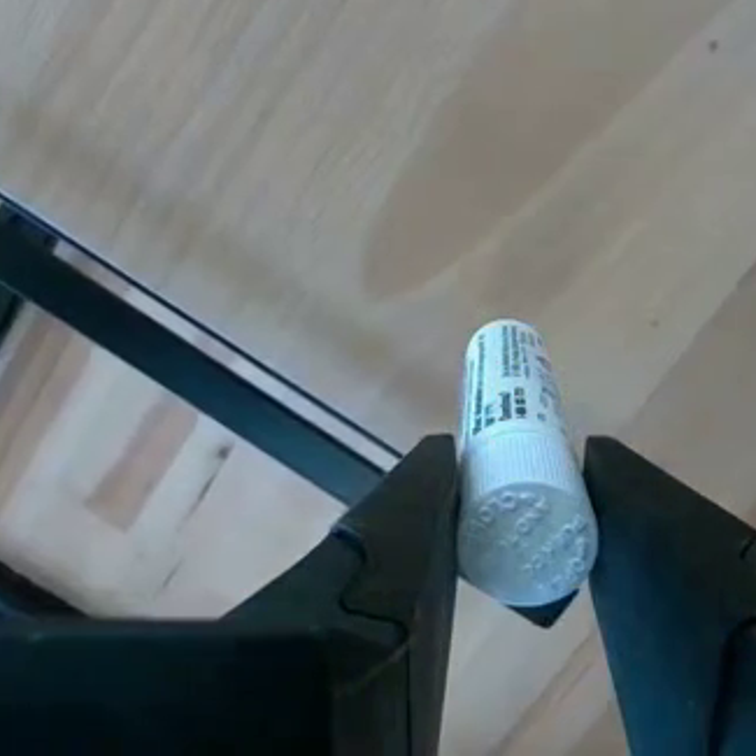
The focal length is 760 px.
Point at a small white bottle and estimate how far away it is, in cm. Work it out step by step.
Location: (529, 526)
Endpoints: (458, 461), (575, 464)
Apparent size = sqrt((575 - 458)^2 + (464 - 461)^2) = 117 px
True size: about 1.5 cm
Distance from the camera = focal length * true size / apparent size = 760 * 1.5 / 117 = 9.7 cm
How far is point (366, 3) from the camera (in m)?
0.17
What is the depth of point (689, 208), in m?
0.17
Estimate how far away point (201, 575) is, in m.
0.37
